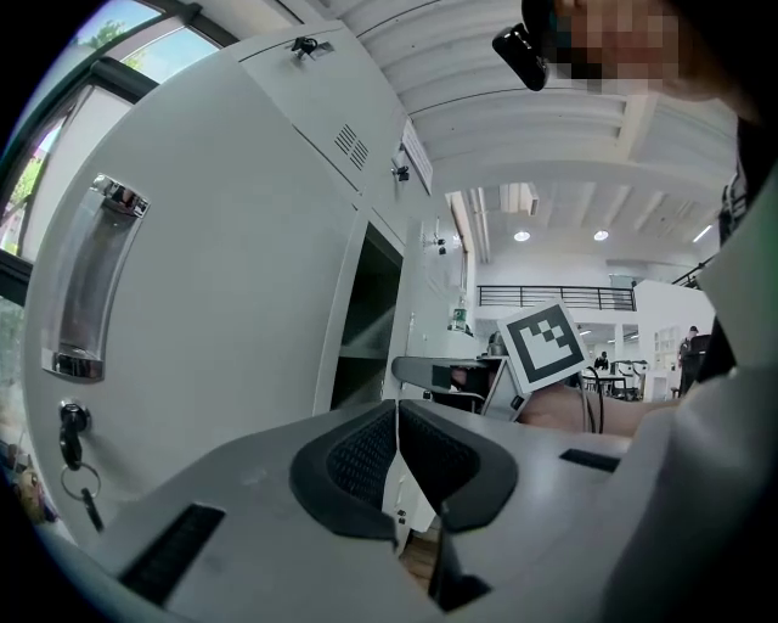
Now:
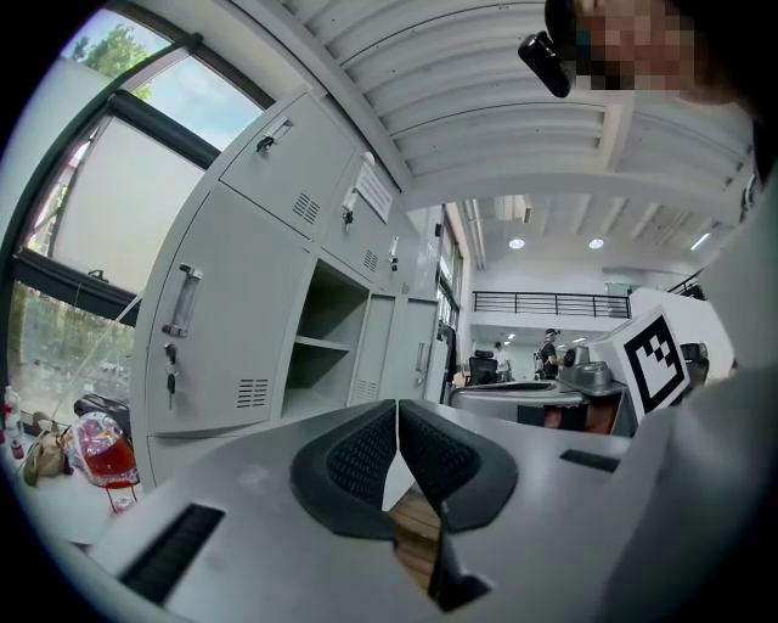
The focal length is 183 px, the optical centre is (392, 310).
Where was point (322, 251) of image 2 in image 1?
[373, 212]
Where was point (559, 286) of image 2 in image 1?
[564, 279]
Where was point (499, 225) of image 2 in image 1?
[503, 218]
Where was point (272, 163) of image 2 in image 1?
[309, 78]
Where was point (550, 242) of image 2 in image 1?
[554, 235]
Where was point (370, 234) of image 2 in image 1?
[417, 204]
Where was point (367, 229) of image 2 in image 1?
[415, 197]
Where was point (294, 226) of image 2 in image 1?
[339, 167]
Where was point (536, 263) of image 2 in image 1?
[541, 256]
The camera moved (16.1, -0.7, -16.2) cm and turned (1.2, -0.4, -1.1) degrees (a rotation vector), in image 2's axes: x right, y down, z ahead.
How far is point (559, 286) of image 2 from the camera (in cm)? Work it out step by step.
In image 1: (564, 279)
Lens distortion: too large to triangulate
Estimated depth: about 479.3 cm
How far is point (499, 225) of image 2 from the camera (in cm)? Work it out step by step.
In image 1: (503, 218)
Lens distortion: too large to triangulate
Estimated depth: about 483.0 cm
